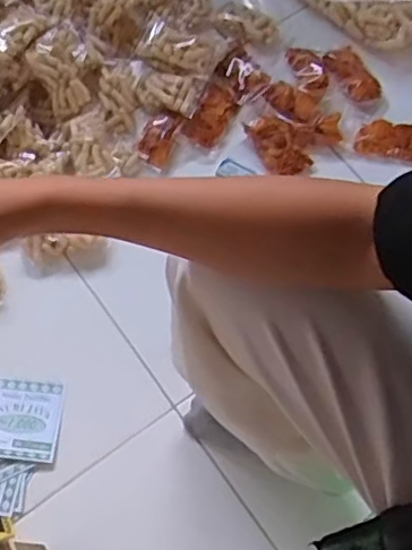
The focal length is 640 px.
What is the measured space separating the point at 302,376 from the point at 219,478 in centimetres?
34.9

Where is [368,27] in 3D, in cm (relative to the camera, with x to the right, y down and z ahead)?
(23.8, -36.2, 96.4)

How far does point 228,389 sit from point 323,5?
0.710 m

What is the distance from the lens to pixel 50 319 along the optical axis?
0.837 m

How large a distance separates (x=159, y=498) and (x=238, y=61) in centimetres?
62.4

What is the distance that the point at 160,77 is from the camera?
3.045ft

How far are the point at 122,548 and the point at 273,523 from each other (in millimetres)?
175

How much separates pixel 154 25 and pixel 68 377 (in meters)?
0.514

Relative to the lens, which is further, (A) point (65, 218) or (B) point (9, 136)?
(B) point (9, 136)

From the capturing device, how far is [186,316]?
46.9 cm

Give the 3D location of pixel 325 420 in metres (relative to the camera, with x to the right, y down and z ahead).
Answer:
(0.086, 0.105, 0.462)

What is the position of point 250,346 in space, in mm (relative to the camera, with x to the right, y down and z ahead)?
(32, 52, 461)

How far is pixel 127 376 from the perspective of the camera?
0.808 metres

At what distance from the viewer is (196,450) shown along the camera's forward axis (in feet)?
2.505

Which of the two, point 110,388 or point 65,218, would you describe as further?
point 110,388

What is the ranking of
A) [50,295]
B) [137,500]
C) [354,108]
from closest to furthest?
[137,500] < [50,295] < [354,108]

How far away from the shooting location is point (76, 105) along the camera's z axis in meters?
0.899

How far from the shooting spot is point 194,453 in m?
0.763

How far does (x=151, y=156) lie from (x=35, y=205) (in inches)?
21.86

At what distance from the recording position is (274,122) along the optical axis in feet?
2.975

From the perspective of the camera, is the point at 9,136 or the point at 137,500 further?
the point at 9,136

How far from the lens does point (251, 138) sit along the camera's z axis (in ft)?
2.988

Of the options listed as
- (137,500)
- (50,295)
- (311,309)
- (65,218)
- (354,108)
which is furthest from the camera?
(354,108)
